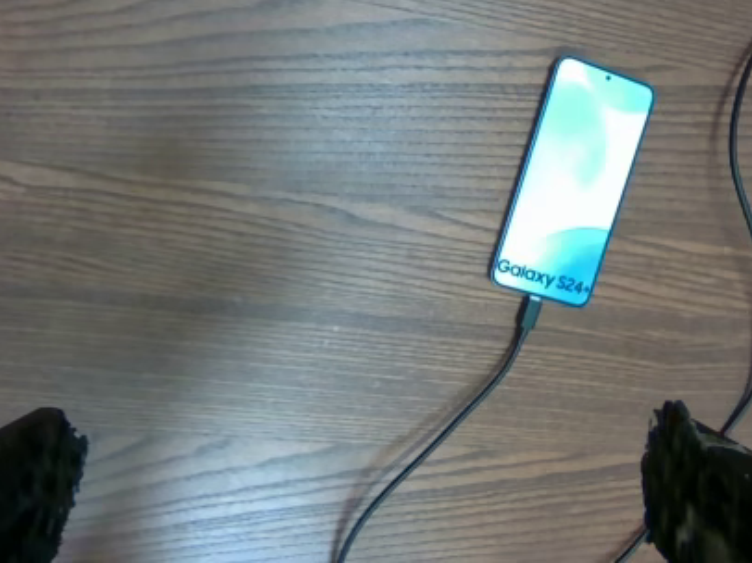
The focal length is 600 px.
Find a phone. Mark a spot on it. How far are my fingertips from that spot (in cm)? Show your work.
Where the fingertips would meet: pixel (364, 443), depth: about 9.5 cm
Phone: pixel (597, 106), depth: about 39.9 cm
Forward = object depth - fingertip depth = 39.9 - 9.5 = 30.4 cm
Right of the fingertips: about 15.2 cm
Down from the fingertips: about -11.6 cm
Total distance = sqrt(forward^2 + right^2 + down^2) = sqrt(30.4^2 + 15.2^2 + (-11.6)^2) = 35.9 cm
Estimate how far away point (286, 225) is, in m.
0.379
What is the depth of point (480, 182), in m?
0.399
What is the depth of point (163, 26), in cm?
35.2
